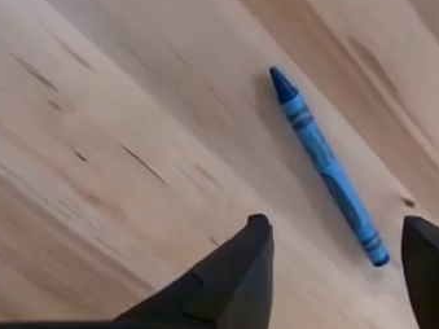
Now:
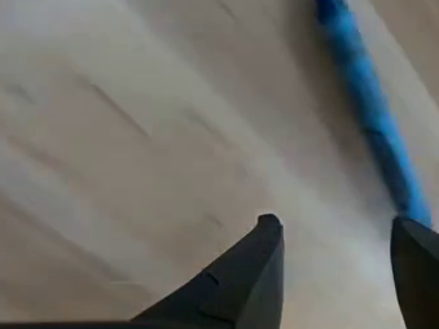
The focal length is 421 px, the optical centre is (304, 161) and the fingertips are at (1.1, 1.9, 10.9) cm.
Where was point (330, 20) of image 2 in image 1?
[287, 101]
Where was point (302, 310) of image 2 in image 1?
[288, 314]
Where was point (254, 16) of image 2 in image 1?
[234, 100]
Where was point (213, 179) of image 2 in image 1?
[211, 210]
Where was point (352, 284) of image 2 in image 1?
[327, 292]
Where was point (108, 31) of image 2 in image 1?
[140, 117]
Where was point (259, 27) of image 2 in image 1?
[238, 107]
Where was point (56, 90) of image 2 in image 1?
[107, 155]
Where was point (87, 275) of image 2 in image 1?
[120, 280]
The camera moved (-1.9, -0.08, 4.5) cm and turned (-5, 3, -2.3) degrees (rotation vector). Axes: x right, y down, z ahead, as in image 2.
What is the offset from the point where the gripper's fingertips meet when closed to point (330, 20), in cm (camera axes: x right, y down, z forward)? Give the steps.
Match in image 1: (287, 101)
Lens distortion: small
With the camera's turn undone = (287, 101) rotated by (5, -3, 2.3) degrees = (268, 62)
Shift in x = 268 - 330 = -62 px
Pixels from centre = 268 - 304 = -36 px
Depth = (focal length * move right - pixels from centre * move ahead) / shift = (421 * (-1.9) - (-36) * 4.5) / (-62) = (-799.9 - (-162)) / (-62) = -637.9 / (-62) = 10.3 cm
Right of the camera = (x - centre x) * depth / focal length = (330 - 304) * 10.3 / 421 = 0.6 cm
Down from the camera = (y - centre y) * depth / focal length = (20 - 161) * 10.3 / 421 = -3.4 cm
From the fingertips = (right, down, depth) - fingertips = (0.6, -3.4, 10.3) - (1.1, 1.9, 10.9) = (-0.5, -5.3, -0.6) cm
Between the fingers? no
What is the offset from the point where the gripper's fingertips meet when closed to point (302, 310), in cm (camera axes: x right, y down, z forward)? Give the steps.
Match in image 1: (288, 314)
Lens distortion: small
With the camera's turn undone = (288, 314) rotated by (5, -3, 2.3) degrees = (261, 273)
Shift in x = 261 - 302 = -41 px
Pixels from centre = 261 - 304 = -43 px
Depth = (focal length * move right - pixels from centre * move ahead) / shift = (421 * (-1.9) - (-43) * 4.5) / (-41) = (-799.9 - (-193.5)) / (-41) = -606.4 / (-41) = 14.8 cm
Right of the camera = (x - centre x) * depth / focal length = (302 - 304) * 14.8 / 421 = -0.1 cm
Down from the camera = (y - centre y) * depth / focal length = (310 - 161) * 14.8 / 421 = 5.2 cm
From the fingertips = (right, down, depth) - fingertips = (-0.1, 5.2, 14.8) - (1.1, 1.9, 10.9) = (-1.2, 3.3, 3.9) cm
Between the fingers? no
